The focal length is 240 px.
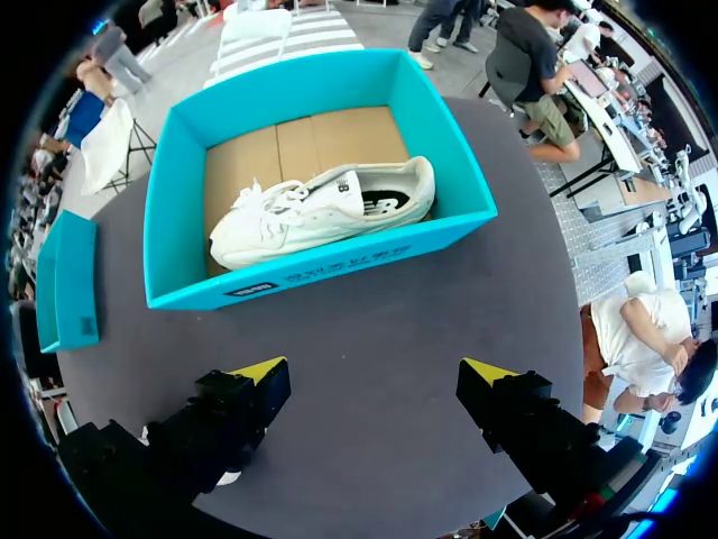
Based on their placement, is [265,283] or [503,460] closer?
[265,283]

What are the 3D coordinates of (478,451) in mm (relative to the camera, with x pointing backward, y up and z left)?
(-311, -320, -189)

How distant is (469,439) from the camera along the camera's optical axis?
0.313m

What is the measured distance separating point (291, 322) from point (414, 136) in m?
0.328

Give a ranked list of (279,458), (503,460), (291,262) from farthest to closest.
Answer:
(503,460)
(279,458)
(291,262)

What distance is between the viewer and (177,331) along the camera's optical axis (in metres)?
0.279

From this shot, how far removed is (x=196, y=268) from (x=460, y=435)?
485mm

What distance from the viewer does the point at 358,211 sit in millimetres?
223

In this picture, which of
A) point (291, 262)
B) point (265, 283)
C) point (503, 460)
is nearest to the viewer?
point (291, 262)

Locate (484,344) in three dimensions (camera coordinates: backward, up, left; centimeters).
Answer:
(-33.6, -10.8, -17.4)

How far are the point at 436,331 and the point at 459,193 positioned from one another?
0.193m

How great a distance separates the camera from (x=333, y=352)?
0.309 meters

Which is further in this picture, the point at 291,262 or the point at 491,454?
the point at 491,454

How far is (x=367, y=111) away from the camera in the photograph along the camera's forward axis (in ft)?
1.165

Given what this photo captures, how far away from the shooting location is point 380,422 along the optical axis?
30.3 cm

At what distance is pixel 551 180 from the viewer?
1.389 meters

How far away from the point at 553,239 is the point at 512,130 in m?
0.276

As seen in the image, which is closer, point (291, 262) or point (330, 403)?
point (291, 262)

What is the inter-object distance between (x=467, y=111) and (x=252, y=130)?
0.444 meters

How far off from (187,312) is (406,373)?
35.3cm

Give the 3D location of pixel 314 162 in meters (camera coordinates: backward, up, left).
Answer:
(-0.333, 0.179, 0.094)

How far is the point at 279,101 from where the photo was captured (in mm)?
282

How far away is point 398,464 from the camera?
0.295 metres
